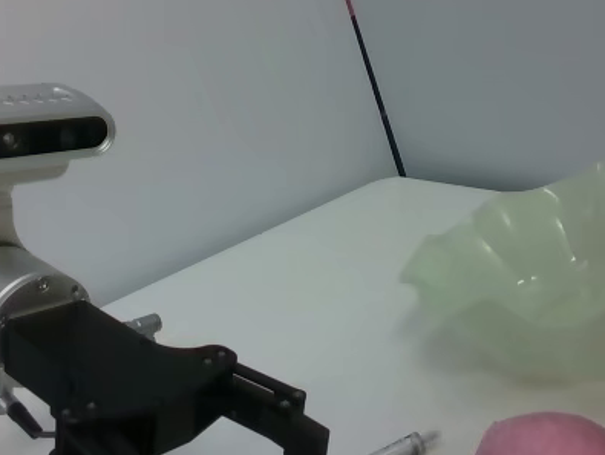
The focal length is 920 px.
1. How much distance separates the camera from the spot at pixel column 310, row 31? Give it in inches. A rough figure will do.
38 inches
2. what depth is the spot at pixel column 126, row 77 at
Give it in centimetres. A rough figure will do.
88 centimetres
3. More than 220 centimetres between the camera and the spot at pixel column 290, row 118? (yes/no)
no
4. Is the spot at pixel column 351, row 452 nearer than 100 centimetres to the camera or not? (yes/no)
yes
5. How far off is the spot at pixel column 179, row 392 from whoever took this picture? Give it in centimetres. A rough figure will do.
37 centimetres
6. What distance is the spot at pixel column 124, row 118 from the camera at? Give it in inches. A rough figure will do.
35 inches
